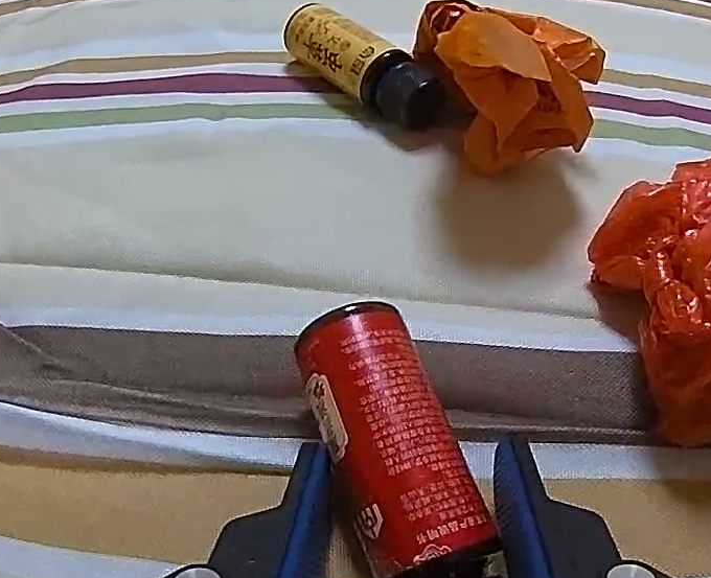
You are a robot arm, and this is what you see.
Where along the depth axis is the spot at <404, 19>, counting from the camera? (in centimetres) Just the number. 26.6
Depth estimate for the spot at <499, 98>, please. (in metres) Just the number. 0.169
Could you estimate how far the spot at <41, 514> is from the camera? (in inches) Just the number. 4.8
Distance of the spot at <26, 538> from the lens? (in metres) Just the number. 0.119
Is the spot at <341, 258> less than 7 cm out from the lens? No
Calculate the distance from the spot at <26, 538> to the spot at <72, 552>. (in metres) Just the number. 0.012
